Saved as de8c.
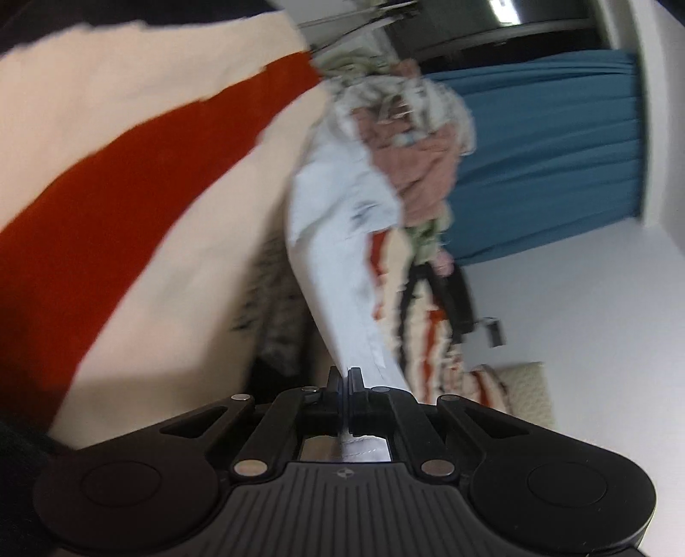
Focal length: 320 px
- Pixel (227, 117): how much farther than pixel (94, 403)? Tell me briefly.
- Estimated 16.3 cm.
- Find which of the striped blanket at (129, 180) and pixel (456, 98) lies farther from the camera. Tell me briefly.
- Pixel (456, 98).
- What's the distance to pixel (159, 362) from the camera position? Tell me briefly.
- Roughly 16.6 cm from the viewpoint.
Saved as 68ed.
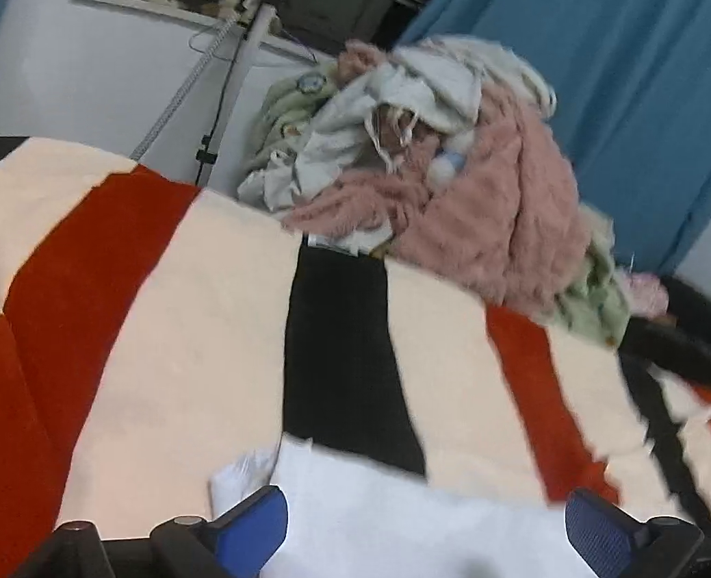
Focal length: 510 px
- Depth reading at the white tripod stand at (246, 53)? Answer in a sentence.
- That's 112.6 cm.
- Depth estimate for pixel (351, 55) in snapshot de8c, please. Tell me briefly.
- About 121.7 cm from the camera.
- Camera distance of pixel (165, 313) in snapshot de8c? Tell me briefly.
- 18.0 cm from the camera.
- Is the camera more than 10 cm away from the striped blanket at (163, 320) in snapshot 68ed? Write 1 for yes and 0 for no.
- 1
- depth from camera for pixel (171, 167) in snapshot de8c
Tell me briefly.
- 20.2 cm, roughly.
